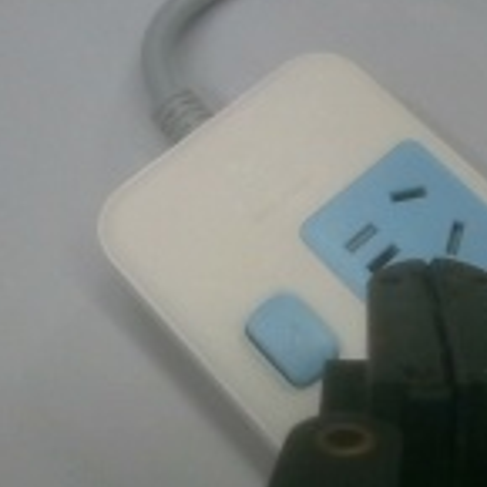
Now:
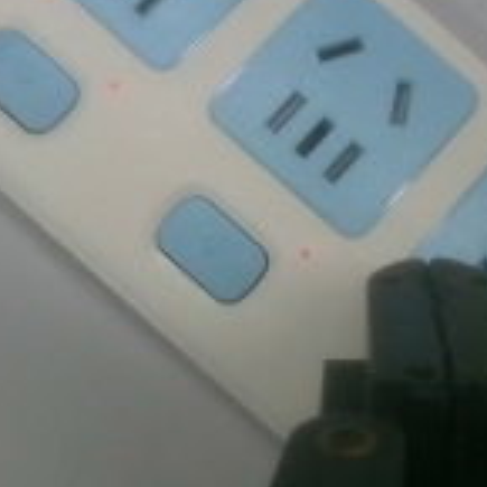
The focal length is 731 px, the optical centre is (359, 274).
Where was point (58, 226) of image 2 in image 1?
hidden
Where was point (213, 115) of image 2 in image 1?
hidden
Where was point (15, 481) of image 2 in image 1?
out of view
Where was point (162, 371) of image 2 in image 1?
out of view
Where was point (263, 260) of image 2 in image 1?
out of view
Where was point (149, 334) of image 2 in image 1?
out of view
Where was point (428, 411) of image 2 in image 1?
on the gripper
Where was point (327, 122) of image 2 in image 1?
out of view
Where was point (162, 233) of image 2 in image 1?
hidden
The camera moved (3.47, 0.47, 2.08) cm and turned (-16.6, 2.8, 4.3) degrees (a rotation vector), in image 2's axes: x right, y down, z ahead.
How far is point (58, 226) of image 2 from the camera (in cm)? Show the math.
In image 1: hidden, so can't triangulate
Depth by eye ≈ 11.8 cm
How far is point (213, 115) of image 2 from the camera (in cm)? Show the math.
In image 1: hidden, so can't triangulate
Depth by eye ≈ 12.0 cm
